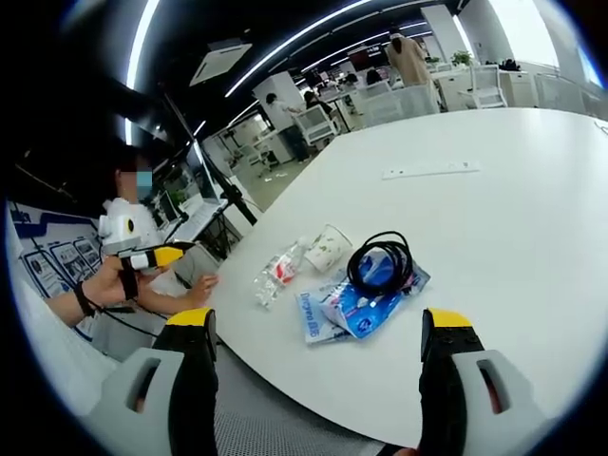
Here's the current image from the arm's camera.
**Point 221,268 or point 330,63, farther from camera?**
point 330,63

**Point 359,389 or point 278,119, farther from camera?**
point 278,119

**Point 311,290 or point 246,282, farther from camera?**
point 246,282

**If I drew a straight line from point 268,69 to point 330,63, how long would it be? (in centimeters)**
163.8 centimetres

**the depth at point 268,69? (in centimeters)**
392.9 centimetres

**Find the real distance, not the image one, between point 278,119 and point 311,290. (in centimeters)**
436.9 centimetres

